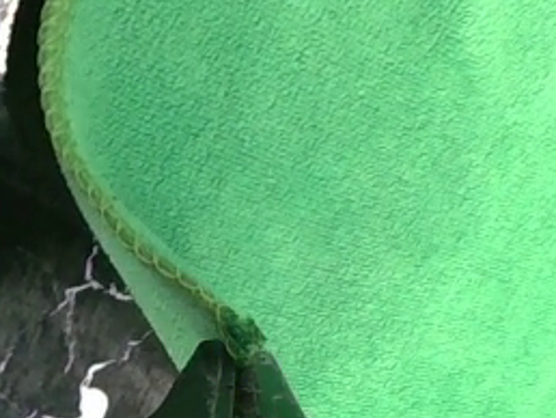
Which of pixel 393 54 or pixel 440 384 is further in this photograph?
pixel 440 384

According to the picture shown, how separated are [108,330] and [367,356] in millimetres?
68

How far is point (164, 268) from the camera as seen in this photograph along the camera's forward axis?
15.5cm

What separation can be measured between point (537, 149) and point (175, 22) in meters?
0.100

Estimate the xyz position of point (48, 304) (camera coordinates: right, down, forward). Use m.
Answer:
(-0.045, 0.019, 0.163)

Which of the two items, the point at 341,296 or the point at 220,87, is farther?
the point at 341,296

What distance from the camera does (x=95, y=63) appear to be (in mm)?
150

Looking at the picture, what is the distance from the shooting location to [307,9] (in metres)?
0.167

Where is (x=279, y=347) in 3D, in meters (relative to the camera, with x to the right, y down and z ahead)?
(0.000, 0.032, 0.192)

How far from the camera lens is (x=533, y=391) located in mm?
241

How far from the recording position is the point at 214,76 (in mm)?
162

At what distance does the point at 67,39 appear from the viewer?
0.146 metres

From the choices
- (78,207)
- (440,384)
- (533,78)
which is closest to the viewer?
(78,207)

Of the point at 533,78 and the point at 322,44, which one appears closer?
the point at 322,44

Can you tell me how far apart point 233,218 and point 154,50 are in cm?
3.9

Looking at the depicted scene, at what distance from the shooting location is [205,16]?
0.157m

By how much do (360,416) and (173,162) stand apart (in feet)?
0.289

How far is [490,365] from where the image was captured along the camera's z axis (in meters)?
0.229

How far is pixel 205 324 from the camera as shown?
149 mm

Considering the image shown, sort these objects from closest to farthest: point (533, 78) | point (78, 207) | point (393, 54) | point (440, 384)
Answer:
point (78, 207) → point (393, 54) → point (533, 78) → point (440, 384)

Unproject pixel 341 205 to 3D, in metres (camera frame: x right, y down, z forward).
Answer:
(0.014, -0.001, 0.187)

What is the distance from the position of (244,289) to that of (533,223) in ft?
0.269

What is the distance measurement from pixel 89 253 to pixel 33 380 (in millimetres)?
29
